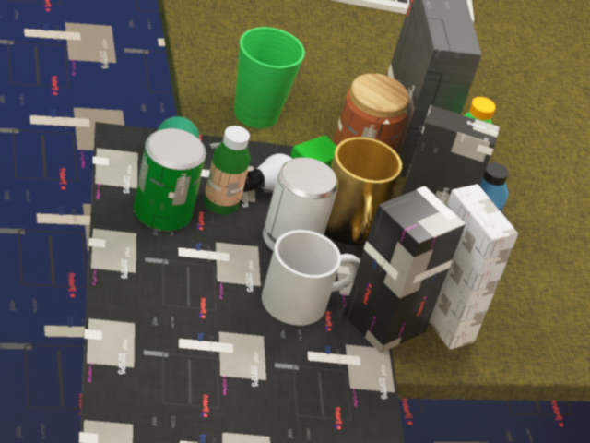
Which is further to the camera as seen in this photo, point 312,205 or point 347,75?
point 347,75

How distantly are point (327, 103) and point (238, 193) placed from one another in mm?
289

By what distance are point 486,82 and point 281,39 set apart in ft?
1.198

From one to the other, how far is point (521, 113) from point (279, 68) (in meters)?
0.420

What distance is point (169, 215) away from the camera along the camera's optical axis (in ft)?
6.589

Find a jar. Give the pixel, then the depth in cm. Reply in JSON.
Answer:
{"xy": [373, 110], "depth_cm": 210.2}

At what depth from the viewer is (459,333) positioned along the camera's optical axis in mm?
1967

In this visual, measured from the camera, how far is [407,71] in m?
2.183

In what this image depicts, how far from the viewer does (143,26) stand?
12.583 ft

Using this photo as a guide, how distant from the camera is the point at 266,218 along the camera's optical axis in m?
2.043

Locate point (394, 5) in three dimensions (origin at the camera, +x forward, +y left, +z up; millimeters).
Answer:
(2485, -150, 326)

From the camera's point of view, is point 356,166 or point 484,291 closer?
point 484,291

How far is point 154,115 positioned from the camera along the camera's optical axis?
11.815ft

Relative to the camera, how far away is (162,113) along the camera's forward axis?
3612 millimetres

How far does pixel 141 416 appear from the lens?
1.804m

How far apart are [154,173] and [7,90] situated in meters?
1.668

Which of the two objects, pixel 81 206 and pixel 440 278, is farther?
pixel 81 206

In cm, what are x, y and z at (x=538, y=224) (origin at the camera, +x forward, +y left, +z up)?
(219.2, -32.6, -0.4)

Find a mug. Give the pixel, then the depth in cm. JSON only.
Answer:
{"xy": [300, 290], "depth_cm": 192.0}
